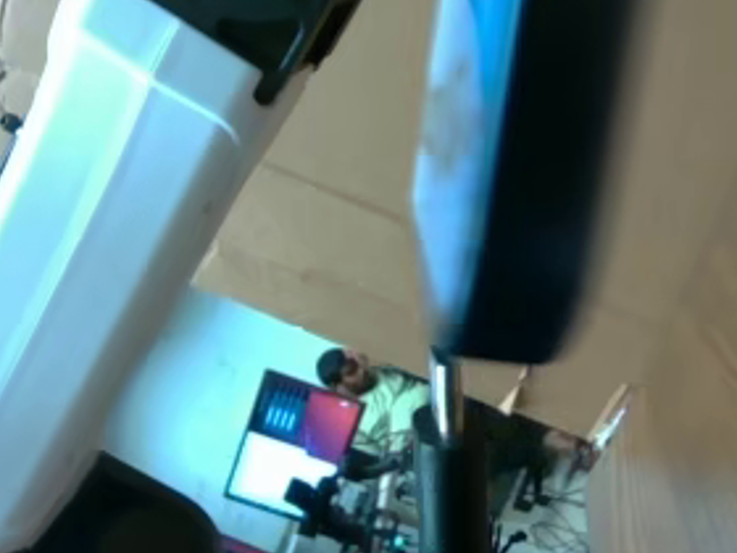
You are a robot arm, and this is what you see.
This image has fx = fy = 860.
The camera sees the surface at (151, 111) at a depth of 22.7cm.
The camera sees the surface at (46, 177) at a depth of 23.9cm.
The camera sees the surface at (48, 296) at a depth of 25.0cm.
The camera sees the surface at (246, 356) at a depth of 452.5cm.
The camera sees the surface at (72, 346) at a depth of 25.5cm.
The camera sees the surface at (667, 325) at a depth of 79.2cm.
